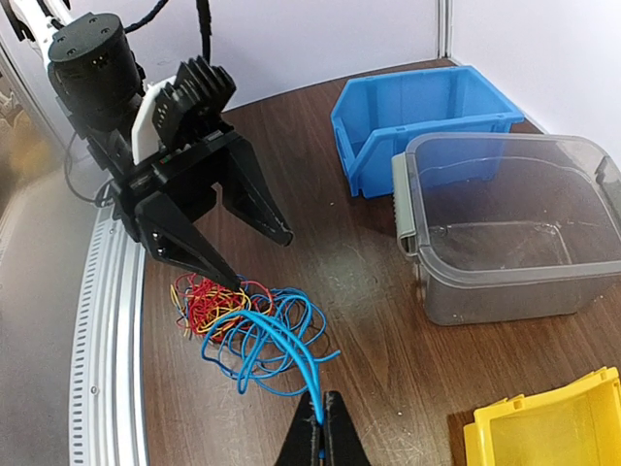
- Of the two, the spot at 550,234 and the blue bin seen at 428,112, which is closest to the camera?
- the spot at 550,234
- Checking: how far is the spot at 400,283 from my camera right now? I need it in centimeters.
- 36 cm
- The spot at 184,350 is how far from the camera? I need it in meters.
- 0.35 m
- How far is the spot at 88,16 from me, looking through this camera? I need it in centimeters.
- 17 cm
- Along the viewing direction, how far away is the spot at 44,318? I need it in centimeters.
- 40 cm
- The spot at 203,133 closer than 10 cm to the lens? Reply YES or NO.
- NO
